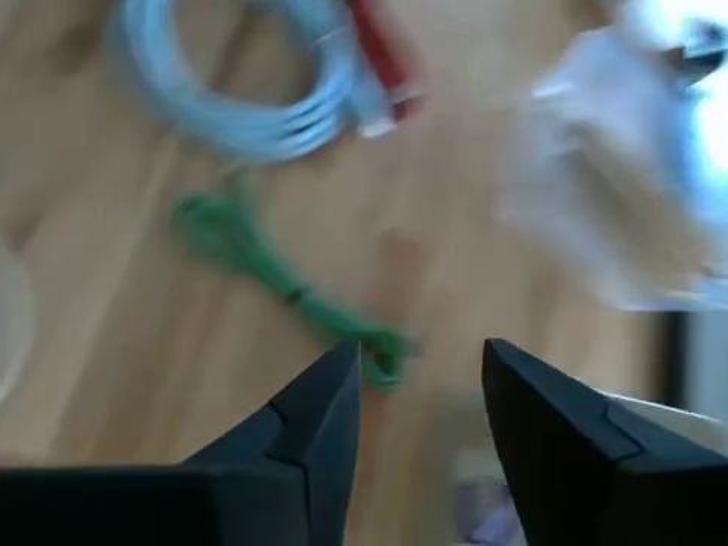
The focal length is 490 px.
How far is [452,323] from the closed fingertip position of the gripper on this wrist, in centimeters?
23.3

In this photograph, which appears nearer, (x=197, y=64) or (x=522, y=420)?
(x=522, y=420)

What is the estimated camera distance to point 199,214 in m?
0.277

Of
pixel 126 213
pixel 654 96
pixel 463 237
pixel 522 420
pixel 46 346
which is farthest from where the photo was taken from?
pixel 654 96

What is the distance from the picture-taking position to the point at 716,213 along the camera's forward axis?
1.615 ft

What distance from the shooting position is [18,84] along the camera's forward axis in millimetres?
253

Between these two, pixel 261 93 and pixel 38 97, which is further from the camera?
pixel 261 93

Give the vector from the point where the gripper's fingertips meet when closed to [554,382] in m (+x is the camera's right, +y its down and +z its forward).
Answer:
(0.017, 0.000, -0.028)

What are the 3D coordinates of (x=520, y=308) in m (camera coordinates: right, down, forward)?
(0.118, 0.027, 0.365)

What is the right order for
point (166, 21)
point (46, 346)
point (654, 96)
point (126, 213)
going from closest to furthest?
1. point (46, 346)
2. point (126, 213)
3. point (166, 21)
4. point (654, 96)

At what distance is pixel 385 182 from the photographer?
1.099 feet

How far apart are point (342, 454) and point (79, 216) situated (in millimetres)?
230

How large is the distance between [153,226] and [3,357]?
0.299ft

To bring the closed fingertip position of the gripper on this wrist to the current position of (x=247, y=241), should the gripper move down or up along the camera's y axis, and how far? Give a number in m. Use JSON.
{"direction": "up", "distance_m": 0.036}

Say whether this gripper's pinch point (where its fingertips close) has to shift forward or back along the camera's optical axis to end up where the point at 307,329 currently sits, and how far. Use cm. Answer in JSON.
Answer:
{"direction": "forward", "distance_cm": 18.4}

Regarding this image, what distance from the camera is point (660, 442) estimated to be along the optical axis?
0.201 feet

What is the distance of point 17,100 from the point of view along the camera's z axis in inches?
9.89

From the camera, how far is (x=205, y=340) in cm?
26.8

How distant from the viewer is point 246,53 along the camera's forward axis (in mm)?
309

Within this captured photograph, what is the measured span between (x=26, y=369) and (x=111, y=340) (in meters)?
0.037

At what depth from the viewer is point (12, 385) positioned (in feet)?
0.752

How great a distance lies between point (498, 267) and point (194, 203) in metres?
0.215

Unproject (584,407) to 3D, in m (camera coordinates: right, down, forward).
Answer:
(0.033, 0.020, 0.071)

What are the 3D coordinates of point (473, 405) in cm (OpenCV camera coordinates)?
(7.4, 8.9, 32.9)

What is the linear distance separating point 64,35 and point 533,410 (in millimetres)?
304

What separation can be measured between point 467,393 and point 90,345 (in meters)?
0.227

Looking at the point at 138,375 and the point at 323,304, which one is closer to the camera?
the point at 138,375
